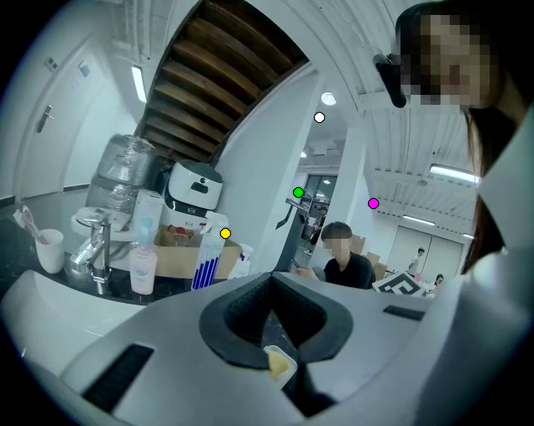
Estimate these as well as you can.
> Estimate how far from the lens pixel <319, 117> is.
2.51 meters
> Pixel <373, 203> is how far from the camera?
3.69 meters
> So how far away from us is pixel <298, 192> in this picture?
6.08 meters
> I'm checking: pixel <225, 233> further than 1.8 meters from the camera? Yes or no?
no
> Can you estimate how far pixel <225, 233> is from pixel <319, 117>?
3.27 meters
